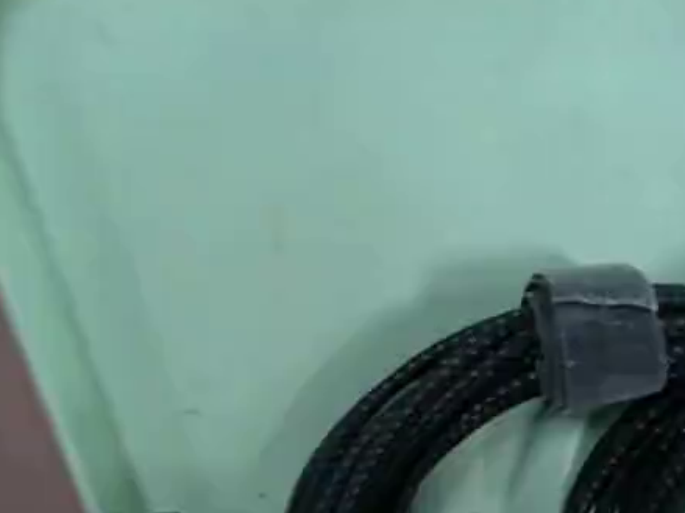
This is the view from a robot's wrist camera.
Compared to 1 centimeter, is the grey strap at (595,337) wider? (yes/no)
yes
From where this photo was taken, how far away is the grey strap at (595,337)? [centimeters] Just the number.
12.2
